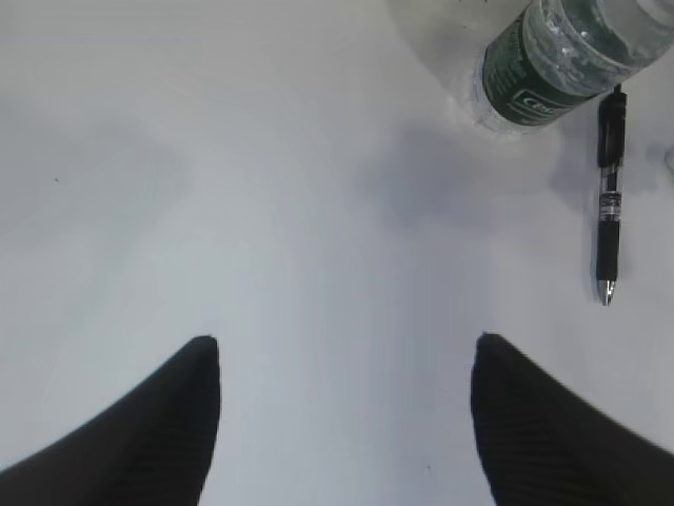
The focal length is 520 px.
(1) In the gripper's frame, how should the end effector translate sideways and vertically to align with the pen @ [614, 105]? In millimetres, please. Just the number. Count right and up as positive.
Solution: (177, 30)
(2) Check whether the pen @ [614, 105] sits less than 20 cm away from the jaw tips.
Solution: no
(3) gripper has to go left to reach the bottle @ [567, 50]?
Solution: no
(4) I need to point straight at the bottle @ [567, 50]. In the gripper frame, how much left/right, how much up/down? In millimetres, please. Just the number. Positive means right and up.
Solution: (101, 67)
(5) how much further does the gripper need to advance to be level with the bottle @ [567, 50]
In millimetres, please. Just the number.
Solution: 152
